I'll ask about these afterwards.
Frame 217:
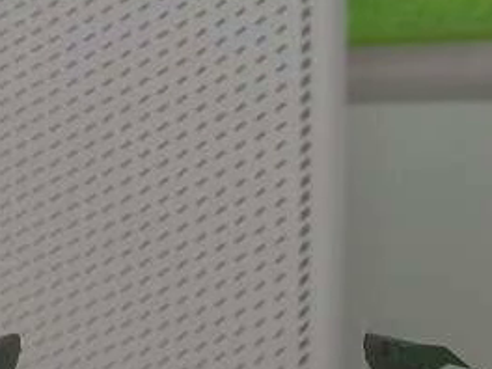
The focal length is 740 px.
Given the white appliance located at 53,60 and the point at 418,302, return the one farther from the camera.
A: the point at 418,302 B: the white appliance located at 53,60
A
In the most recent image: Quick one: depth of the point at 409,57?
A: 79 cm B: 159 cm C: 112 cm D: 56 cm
C
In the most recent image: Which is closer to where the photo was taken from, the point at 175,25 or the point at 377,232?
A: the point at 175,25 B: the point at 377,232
A
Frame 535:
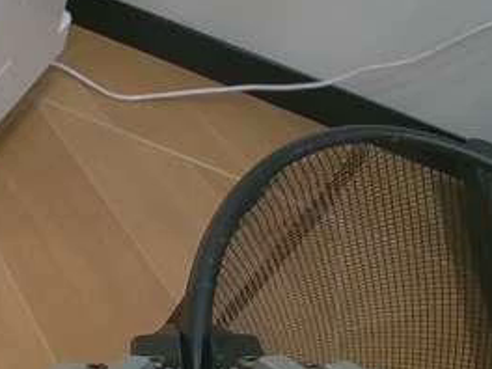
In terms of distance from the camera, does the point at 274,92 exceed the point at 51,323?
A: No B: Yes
B
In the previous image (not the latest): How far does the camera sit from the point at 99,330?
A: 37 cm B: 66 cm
B
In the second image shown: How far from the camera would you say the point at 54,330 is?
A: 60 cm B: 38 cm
A
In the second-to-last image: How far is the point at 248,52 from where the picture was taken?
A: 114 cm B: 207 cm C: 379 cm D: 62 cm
D
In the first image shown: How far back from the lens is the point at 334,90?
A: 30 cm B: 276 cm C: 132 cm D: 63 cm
D
